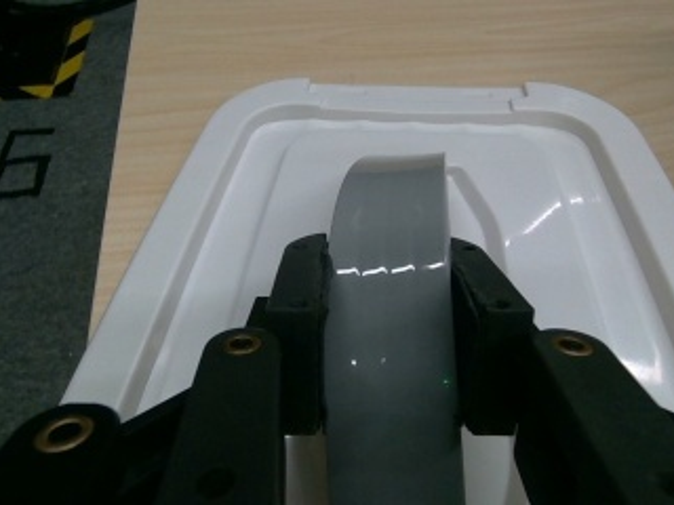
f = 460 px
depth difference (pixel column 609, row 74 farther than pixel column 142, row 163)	0.052 m.
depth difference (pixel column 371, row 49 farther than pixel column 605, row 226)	0.074 m.
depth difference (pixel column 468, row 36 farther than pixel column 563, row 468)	0.206 m.
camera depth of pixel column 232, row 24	0.262 m.
